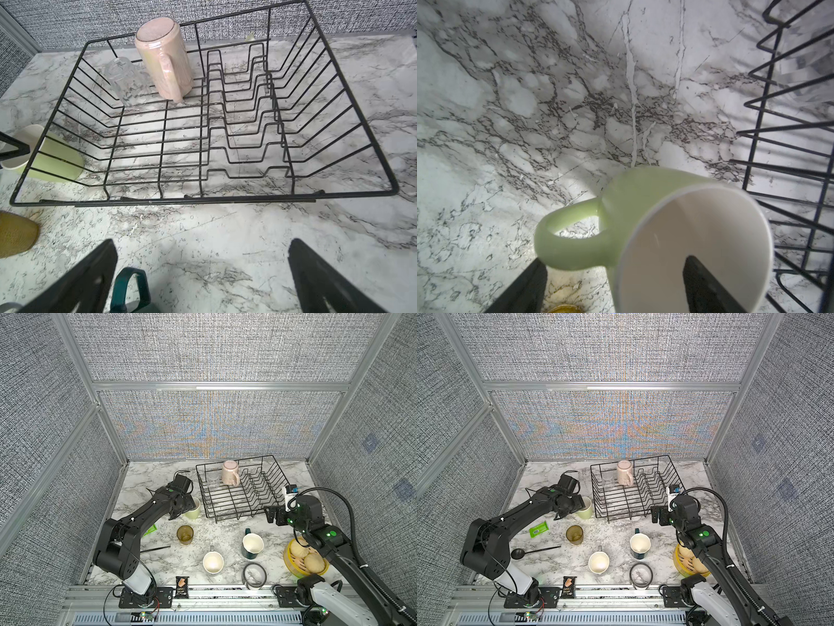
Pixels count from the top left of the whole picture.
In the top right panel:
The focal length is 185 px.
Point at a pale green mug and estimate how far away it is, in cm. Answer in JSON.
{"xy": [656, 207], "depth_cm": 7.5}
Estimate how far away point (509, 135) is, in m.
0.153
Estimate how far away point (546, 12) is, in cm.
14.8
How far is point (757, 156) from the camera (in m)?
0.212
